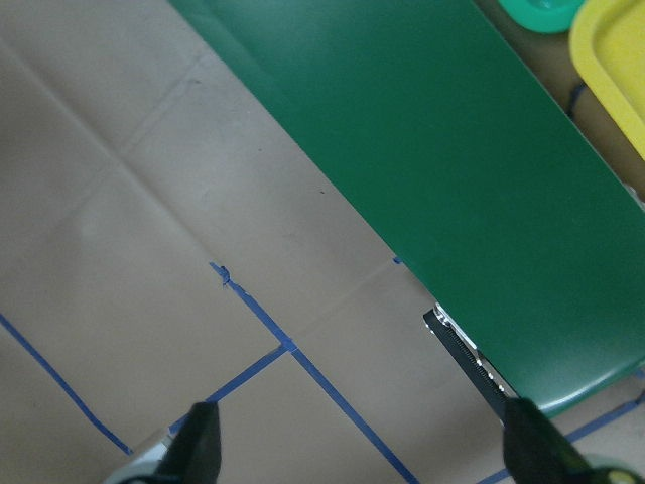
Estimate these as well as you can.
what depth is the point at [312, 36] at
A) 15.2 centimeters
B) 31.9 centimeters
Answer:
B
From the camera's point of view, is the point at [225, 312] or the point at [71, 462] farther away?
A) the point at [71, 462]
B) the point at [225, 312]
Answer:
A
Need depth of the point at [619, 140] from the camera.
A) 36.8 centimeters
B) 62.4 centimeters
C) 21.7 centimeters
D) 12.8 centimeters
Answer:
A
